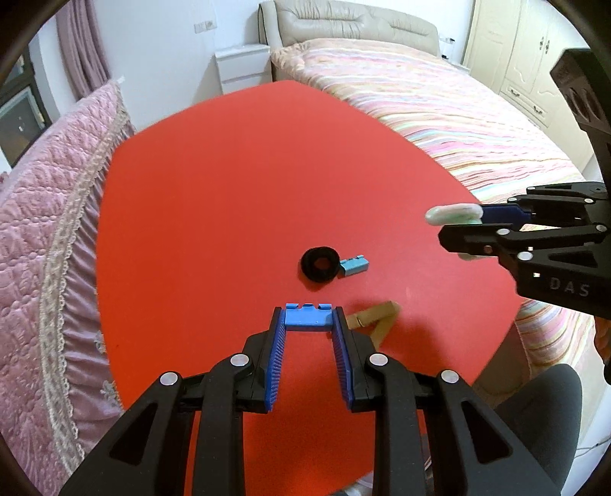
- Tell me whether the spot at pixel 453,108 is closer to the camera than the spot at pixel 136,363.
- no
- The spot at pixel 309,338 is how far from the camera (inches)? A rough figure will do.
- roughly 8 inches
- camera to the spot at pixel 130,245 distance pls
[inches] A rough figure will do.
- roughly 10 inches
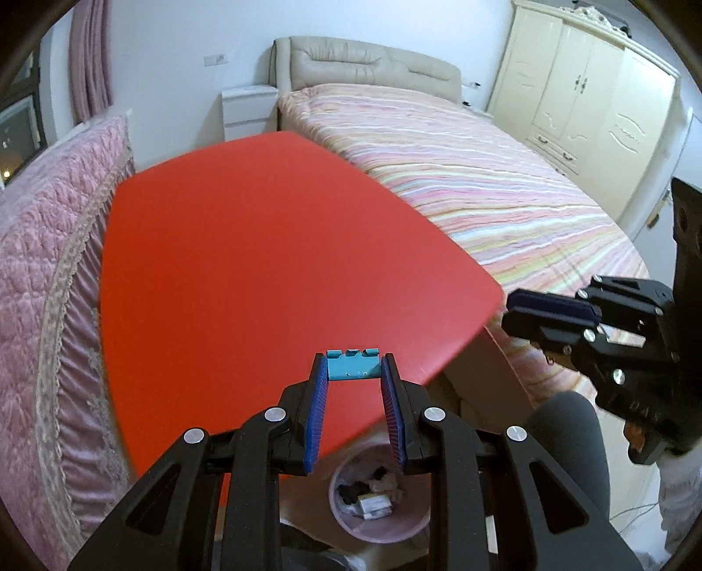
- Tell me whether the spot at pixel 530,130 is closer to the camera than the spot at pixel 159,137.
- no
- The spot at pixel 438,285 is how far from the camera (inches)? A rough figure will do.
- roughly 14 inches
- camera to the spot at pixel 479,212 distance pls
[inches] A rough figure will do.
- roughly 25 inches
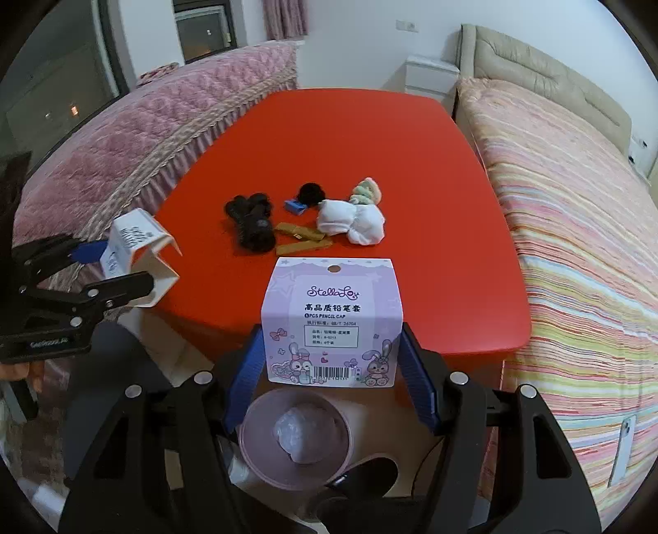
- Tell me whether the spot at pixel 192,284 is closer to the camera than the spot at pixel 226,88.
- yes
- The spot at pixel 297,282 is how far from the camera (inches)? A rough figure will do.
- roughly 5 inches
- camera to the spot at pixel 336,332 distance pls
[inches] A rough figure will do.
- roughly 4 inches
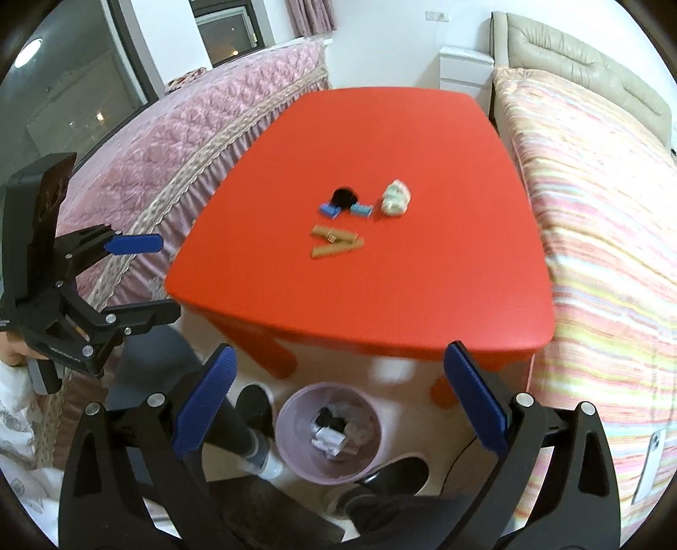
- Tell me whether the spot at pixel 245,263 is closer to the camera than the spot at pixel 206,179.
- yes
- The spot at pixel 209,460 is how far from the camera (inches)? A rough figure will do.
- roughly 22 inches
- camera to the spot at pixel 195,172 distance pls
[inches] A rough figure will do.
- roughly 18 inches
